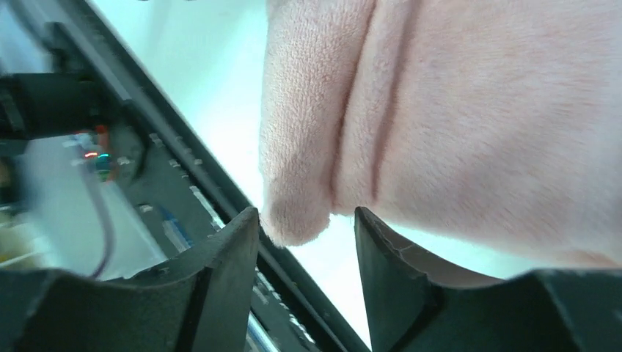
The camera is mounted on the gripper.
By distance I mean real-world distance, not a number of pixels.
Q: From the spot at <527, 167>, how far is the spot at <368, 253>?
A: approx. 3.6 inches
Q: What's the depth to the spot at <368, 253>?
A: approx. 4.4 inches
Q: The spot at <609, 136> is how far from the spot at <566, 79>?
A: approx. 1.1 inches
Q: Could you tell me how far apart the spot at <257, 265> and the spot at <293, 42> really are?
A: approx. 6.8 inches
Q: Along the viewing direction, how far away is the spot at <609, 136>?
A: approx. 5.0 inches
Q: I'm trying to tell which is farther from the camera, the spot at <527, 167> or the spot at <229, 278>.
A: the spot at <527, 167>
Q: checking depth order, the spot at <566, 79> or the spot at <293, 42> nearer the camera?
A: the spot at <566, 79>
